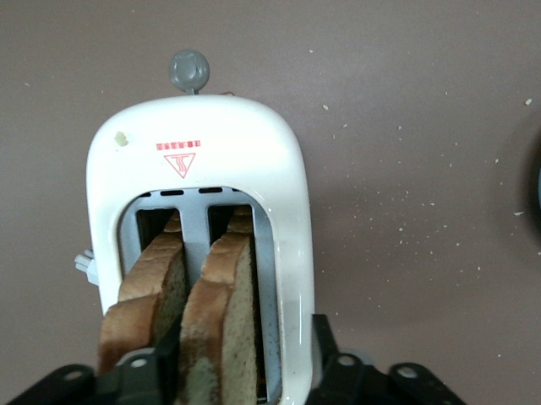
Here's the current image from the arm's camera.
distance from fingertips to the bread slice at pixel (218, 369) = 3.5cm
